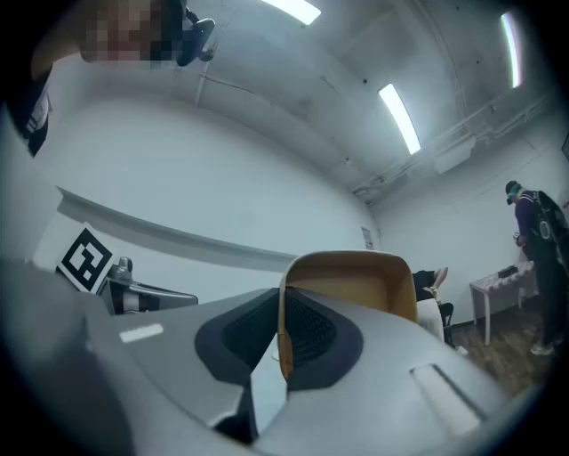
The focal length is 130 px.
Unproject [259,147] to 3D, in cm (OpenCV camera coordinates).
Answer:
(-35.1, -102.2, 162.9)

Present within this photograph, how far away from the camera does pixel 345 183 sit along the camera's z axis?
2.773 metres

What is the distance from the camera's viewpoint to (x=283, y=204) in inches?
59.79

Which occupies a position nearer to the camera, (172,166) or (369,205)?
(172,166)

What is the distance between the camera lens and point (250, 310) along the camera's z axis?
0.228 ft

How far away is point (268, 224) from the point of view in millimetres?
1299

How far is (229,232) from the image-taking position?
1050 millimetres

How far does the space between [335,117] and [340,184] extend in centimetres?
141.7

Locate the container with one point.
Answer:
(356, 276)

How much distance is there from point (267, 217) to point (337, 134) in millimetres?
1819

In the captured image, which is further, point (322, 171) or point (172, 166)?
point (322, 171)

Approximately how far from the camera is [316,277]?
0.136m

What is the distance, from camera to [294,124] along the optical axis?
1.653 m

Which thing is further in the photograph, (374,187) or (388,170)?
(374,187)

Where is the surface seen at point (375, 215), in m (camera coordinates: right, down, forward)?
(2.579, -0.237, 3.422)

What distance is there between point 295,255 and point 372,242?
2.322 meters

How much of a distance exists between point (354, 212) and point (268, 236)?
220.6 cm

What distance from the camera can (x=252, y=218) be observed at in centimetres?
122.0
